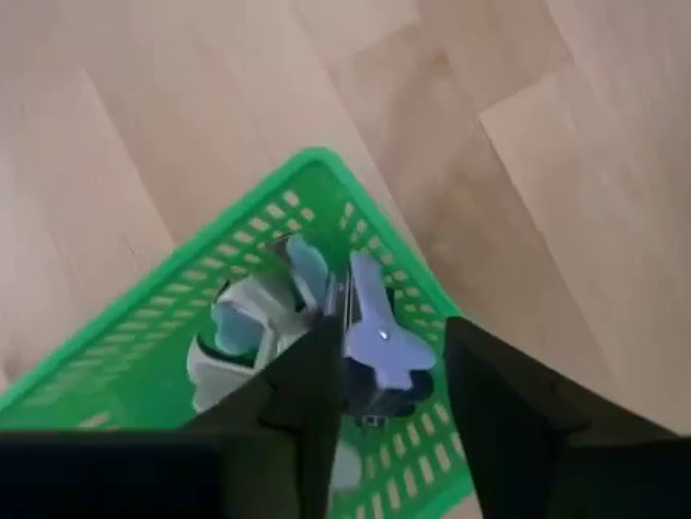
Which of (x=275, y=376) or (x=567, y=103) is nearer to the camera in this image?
(x=275, y=376)

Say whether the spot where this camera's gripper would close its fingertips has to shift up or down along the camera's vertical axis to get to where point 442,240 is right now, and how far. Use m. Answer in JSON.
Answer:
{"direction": "up", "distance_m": 0.027}

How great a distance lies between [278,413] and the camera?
63 mm

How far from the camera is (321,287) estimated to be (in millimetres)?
143

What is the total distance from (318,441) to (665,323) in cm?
17.8

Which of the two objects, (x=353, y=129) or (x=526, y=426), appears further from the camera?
(x=353, y=129)

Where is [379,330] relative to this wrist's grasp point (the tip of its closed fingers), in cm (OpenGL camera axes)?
(-0.3, -0.1, -2.4)

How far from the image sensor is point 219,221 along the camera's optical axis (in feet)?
0.459

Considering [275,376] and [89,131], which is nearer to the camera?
[275,376]

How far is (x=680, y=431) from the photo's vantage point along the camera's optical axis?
18.8 cm

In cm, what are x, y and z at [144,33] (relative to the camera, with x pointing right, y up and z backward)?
(-8.7, 9.8, -20.3)

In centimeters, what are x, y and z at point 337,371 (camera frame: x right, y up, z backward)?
(-0.1, -2.1, -8.9)

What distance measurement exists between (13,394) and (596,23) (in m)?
0.253

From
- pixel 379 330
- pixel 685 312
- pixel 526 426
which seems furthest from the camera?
pixel 685 312

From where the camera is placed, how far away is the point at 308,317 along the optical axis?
14.1 centimetres

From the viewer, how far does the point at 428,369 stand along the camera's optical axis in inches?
5.71

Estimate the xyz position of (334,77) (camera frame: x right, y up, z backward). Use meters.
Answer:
(-0.005, 0.077, -0.198)

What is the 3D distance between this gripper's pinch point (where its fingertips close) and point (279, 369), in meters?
0.040

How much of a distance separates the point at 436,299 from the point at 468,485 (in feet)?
0.184

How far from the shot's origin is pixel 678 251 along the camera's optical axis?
0.619 ft

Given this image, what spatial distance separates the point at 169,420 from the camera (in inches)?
7.72

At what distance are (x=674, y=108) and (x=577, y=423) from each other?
187mm

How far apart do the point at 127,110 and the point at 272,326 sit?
127 mm

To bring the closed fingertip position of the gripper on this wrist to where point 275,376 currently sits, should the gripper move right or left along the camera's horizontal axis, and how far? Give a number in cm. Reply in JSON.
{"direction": "left", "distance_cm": 2.4}

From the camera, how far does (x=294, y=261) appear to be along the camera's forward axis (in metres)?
0.142

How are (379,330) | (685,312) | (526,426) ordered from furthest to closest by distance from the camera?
(685,312) > (379,330) > (526,426)
